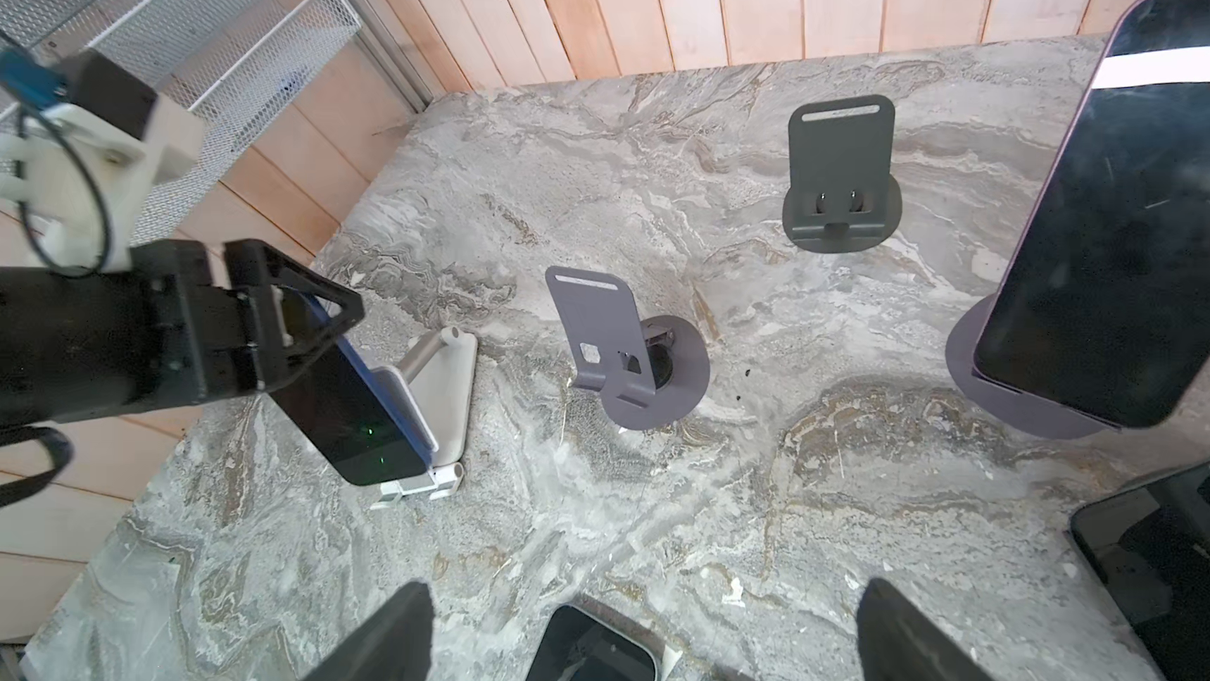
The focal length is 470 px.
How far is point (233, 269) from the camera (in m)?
0.22
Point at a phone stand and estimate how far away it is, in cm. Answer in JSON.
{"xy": [640, 360], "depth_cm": 27.5}
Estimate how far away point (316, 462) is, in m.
0.41
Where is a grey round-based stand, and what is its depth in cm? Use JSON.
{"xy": [1030, 413], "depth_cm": 25.0}
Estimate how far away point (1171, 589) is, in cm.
17.7
